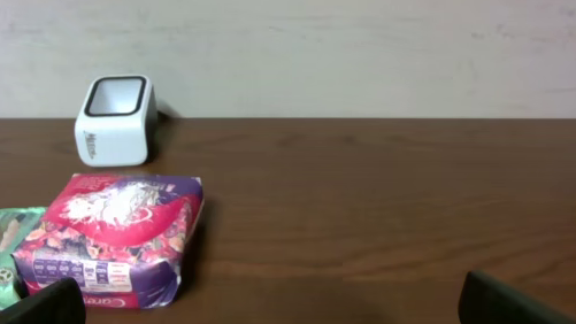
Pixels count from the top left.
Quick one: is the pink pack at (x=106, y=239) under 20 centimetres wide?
yes
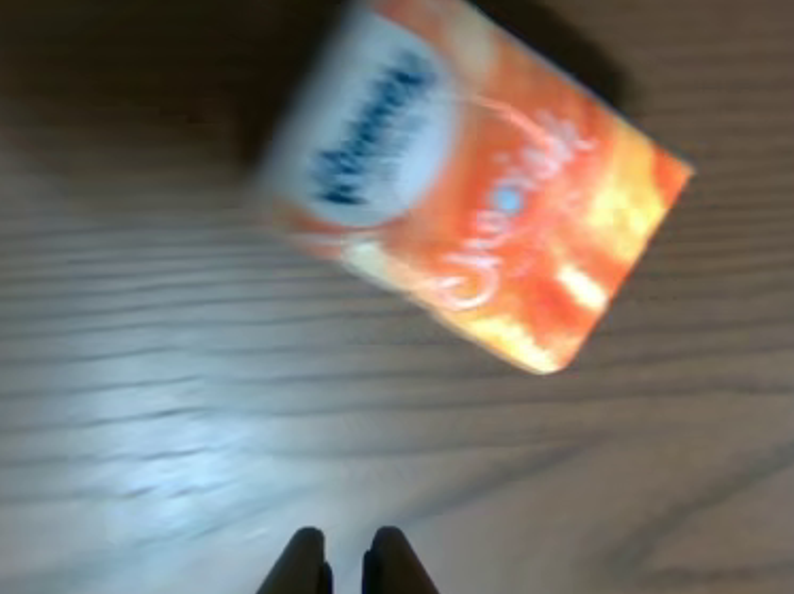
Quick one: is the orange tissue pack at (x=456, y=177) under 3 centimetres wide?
no
